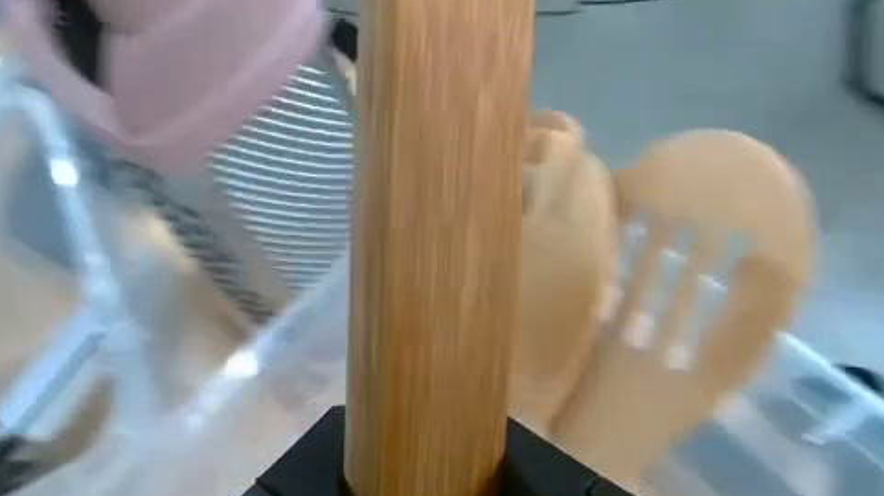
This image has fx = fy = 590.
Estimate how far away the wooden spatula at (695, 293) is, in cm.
16.8
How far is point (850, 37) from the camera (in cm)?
125.9
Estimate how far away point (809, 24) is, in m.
1.293
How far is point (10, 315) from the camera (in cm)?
42.6
